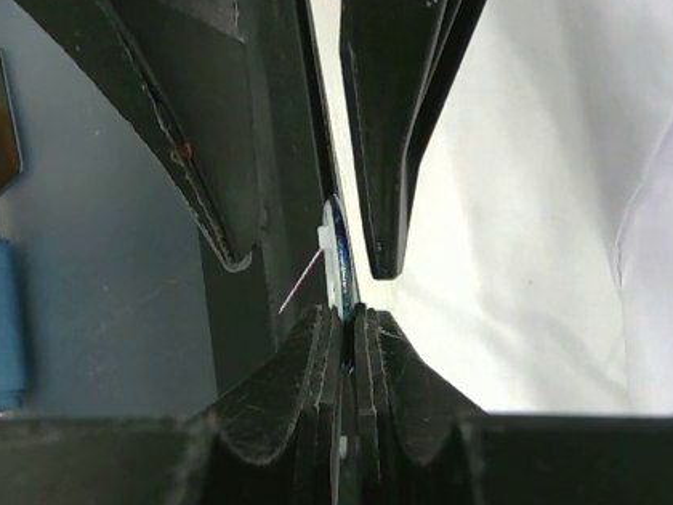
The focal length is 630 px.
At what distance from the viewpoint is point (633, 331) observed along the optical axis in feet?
0.904

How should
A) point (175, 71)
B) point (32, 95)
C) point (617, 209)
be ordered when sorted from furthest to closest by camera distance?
point (32, 95), point (617, 209), point (175, 71)

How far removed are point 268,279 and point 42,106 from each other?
0.386 metres

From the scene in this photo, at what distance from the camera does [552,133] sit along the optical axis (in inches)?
12.66

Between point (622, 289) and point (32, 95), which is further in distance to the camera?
point (32, 95)

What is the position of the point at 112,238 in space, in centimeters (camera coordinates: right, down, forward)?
(-20.7, -1.4, 58.8)

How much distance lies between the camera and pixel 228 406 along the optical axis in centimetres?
8.7

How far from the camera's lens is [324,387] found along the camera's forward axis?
95 millimetres

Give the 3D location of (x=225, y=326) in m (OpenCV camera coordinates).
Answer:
(-0.085, 0.056, 0.490)

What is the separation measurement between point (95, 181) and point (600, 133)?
0.489 meters

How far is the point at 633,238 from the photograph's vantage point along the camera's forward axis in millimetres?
262

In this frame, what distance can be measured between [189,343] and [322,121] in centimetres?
21.8

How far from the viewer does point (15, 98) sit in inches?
28.16

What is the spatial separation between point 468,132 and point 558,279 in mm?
96

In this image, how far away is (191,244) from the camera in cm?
51.6

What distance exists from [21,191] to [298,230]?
16.65 inches

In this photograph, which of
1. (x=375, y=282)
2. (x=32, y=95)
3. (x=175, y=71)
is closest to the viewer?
(x=175, y=71)

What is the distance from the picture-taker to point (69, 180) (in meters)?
0.638

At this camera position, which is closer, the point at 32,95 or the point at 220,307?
the point at 220,307

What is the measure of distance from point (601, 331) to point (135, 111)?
0.259m

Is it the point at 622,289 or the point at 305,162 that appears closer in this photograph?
the point at 622,289

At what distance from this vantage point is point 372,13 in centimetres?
10.1

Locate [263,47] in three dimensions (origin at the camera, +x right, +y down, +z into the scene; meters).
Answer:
(-0.053, -0.150, 0.456)
